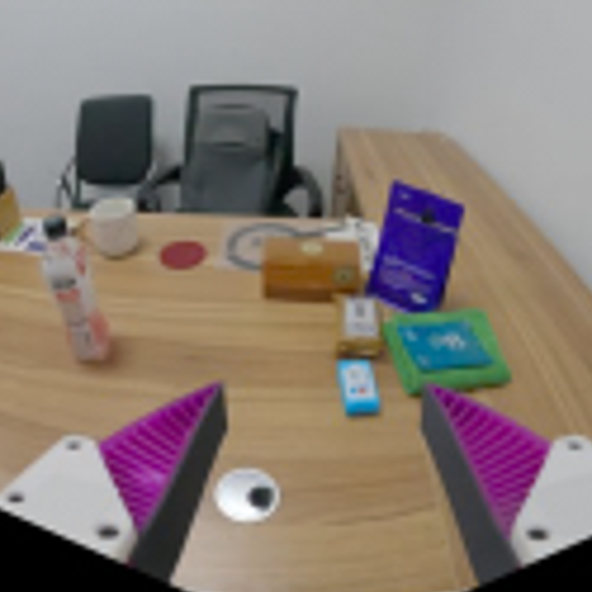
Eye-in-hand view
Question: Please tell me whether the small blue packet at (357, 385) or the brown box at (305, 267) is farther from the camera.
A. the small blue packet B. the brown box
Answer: B.

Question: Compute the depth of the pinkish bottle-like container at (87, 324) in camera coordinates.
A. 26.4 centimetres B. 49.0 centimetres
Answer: B.

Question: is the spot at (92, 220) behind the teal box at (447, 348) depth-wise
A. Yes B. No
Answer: A.

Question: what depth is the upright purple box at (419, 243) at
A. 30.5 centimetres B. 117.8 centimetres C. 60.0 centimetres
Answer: C.

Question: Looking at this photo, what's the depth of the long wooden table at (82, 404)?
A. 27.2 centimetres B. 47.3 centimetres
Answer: B.

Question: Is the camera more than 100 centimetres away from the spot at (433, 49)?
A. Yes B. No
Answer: A.

